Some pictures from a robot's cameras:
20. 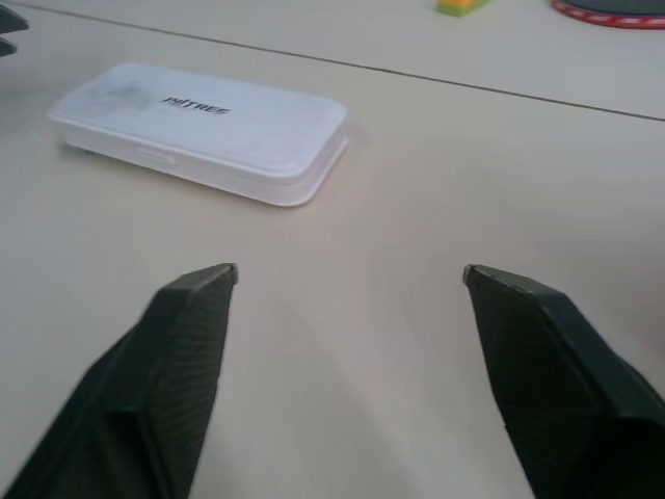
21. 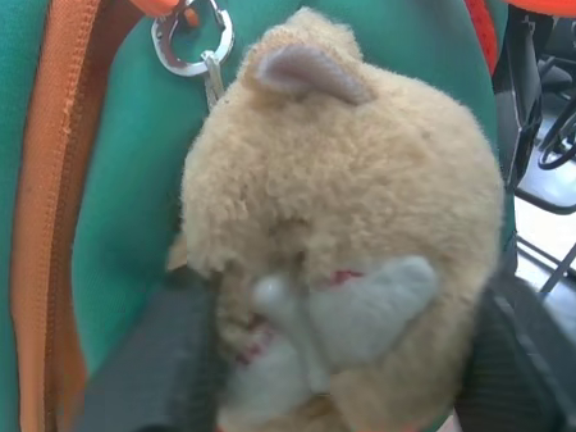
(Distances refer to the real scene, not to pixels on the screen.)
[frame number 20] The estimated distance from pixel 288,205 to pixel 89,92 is 16.0 cm.
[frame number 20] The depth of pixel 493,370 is 8.4 cm.
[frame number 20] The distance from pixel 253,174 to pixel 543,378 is 17.7 cm.
